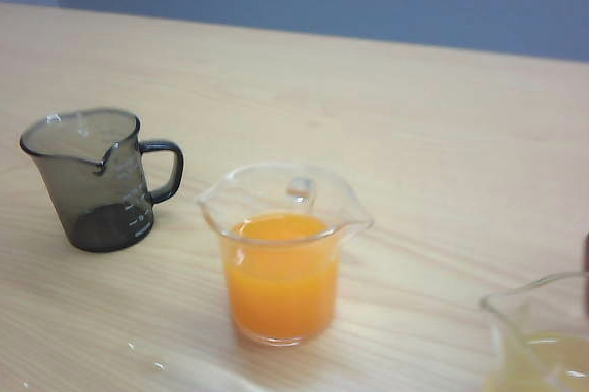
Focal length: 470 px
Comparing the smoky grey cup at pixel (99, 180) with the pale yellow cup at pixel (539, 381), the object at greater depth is the smoky grey cup.
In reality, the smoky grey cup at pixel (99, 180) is 69 mm wide.
